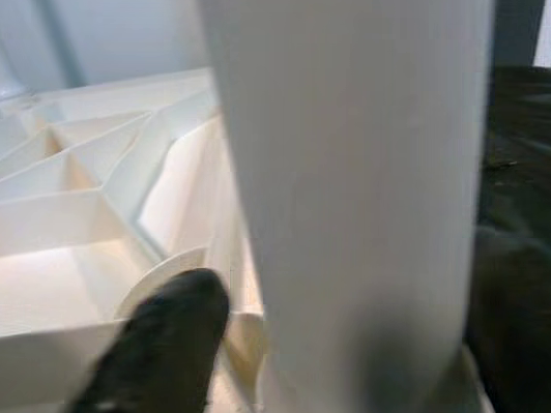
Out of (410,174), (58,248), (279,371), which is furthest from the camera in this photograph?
(58,248)

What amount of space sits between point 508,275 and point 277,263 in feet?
0.124

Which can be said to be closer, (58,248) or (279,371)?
(279,371)

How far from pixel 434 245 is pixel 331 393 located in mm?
31

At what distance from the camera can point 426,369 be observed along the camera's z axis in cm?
6.8

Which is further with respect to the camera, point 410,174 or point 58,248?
point 58,248

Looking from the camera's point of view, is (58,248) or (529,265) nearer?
(529,265)

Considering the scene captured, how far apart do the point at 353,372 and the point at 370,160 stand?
0.035 metres

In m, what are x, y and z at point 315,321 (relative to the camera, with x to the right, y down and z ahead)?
(0.006, 0.018, 0.066)

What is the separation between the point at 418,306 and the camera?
6.3 cm

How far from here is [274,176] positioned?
59mm

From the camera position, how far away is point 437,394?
7.1 cm

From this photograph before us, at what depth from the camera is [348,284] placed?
0.199 ft

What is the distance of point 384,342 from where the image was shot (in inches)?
2.53

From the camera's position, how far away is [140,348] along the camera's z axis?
0.067 metres

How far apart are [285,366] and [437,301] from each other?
0.031 meters

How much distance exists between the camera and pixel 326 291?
6.2 cm

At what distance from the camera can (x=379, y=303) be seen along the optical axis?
6.2 cm

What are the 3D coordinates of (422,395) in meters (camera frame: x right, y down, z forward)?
(0.025, 0.033, 0.070)

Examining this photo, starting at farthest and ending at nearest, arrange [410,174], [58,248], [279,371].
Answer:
[58,248], [279,371], [410,174]

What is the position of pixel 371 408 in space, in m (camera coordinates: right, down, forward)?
(0.016, 0.034, 0.069)

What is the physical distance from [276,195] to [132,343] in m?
0.034

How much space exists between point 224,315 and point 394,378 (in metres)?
0.038
